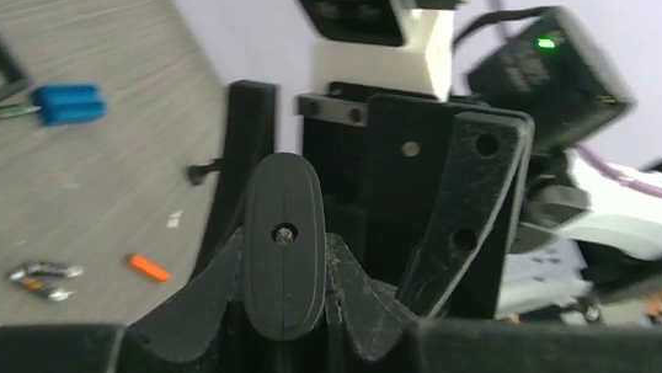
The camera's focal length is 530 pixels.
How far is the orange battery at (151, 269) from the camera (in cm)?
50.7
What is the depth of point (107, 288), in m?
0.44
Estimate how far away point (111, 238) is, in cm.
46.6
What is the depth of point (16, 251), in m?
0.38
